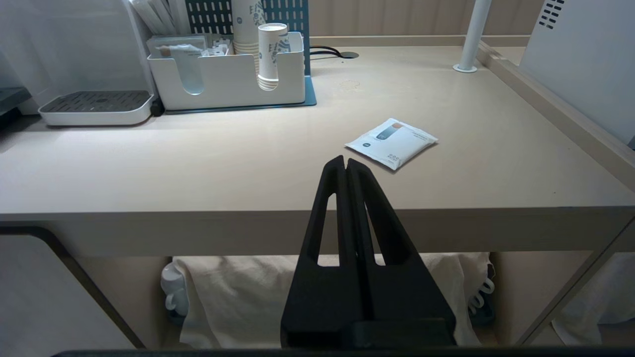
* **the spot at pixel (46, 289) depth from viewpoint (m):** 0.532
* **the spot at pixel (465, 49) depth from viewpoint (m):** 0.774
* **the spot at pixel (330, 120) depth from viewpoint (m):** 0.602
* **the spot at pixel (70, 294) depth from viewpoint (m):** 0.540
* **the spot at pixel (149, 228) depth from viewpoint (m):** 0.444
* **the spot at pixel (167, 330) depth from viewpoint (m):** 0.785
